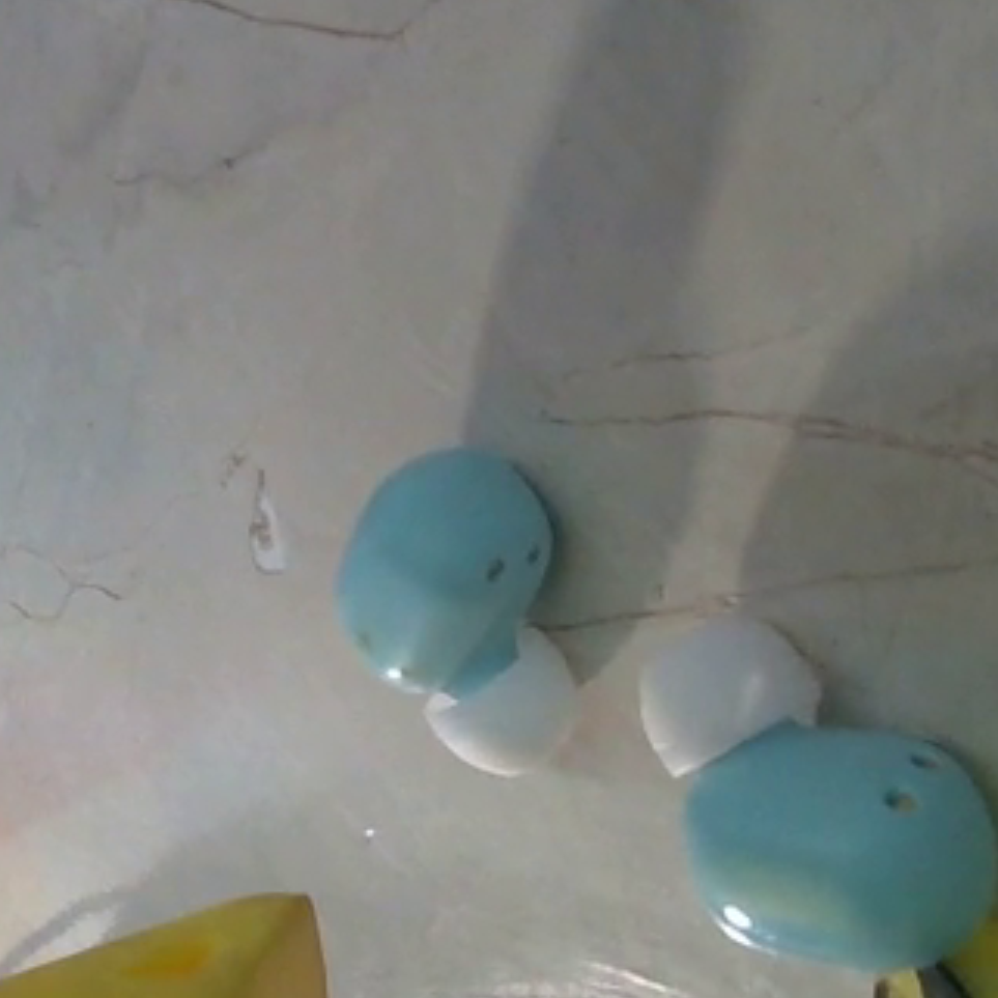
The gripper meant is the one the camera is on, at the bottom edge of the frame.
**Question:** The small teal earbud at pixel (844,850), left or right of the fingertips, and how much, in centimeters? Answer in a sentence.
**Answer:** In the left-right direction, the small teal earbud at pixel (844,850) is displaced from the claw by 1.5 centimeters right.

